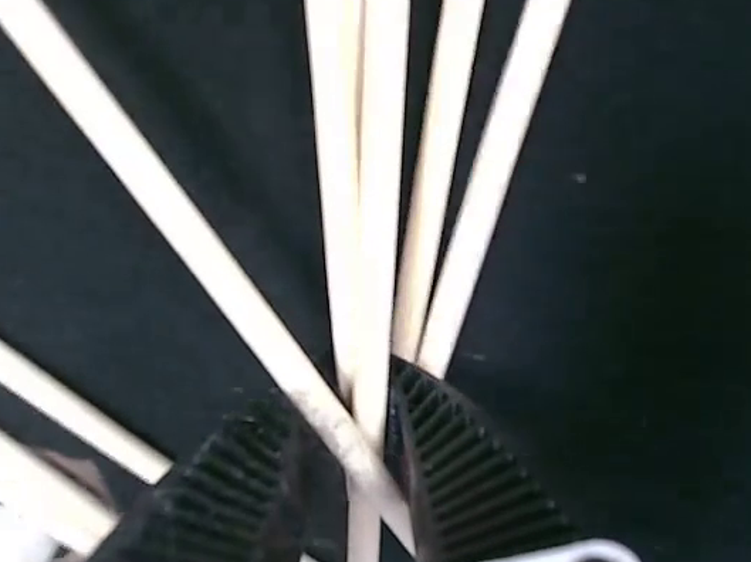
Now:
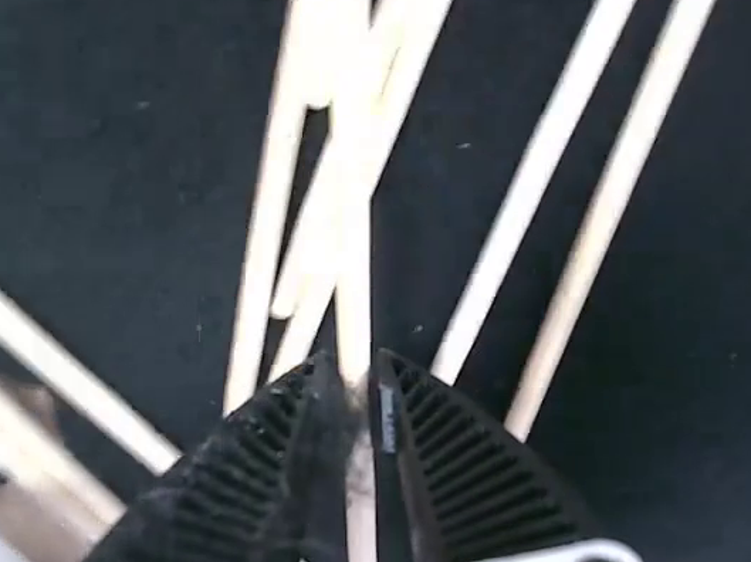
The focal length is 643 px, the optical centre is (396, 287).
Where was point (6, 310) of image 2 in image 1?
[36, 383]
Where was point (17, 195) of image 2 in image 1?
[24, 265]
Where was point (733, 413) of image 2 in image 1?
out of view
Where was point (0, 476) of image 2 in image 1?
[61, 548]
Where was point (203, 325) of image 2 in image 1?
[239, 378]
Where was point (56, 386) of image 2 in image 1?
[100, 454]
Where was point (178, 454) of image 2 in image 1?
hidden
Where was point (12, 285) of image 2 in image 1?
[37, 358]
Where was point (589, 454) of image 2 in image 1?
[701, 477]
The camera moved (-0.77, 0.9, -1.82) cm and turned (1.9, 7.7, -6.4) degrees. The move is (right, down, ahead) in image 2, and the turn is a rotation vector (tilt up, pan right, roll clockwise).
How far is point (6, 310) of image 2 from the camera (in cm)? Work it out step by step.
In image 1: (36, 383)
Lens distortion: small
Corrected for the turn = (36, 383) rotated by (-1.9, -7.7, 6.4) degrees = (-101, 365)
Disparity in x = -101 - 6 = -107 px
Pixels from centre = -101 - 396 = -497 px
Depth = (focal length * move right - pixels from centre * move ahead) / disparity = (643 * (-0.77) - (-497) * (-1.82)) / (-107) = (-495.11 - 904.54) / (-107) = -1399.65 / (-107) = 13.1 cm
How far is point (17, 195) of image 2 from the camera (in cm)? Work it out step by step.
In image 1: (24, 265)
Lens distortion: small
Corrected for the turn = (24, 265) rotated by (-1.9, -7.7, 6.4) degrees = (-97, 235)
Disparity in x = -97 - 17 = -114 px
Pixels from centre = -97 - 396 = -493 px
Depth = (focal length * move right - pixels from centre * move ahead) / disparity = (643 * (-0.77) - (-493) * (-1.82)) / (-114) = (-495.11 - 897.26) / (-114) = -1392.37 / (-114) = 12.2 cm
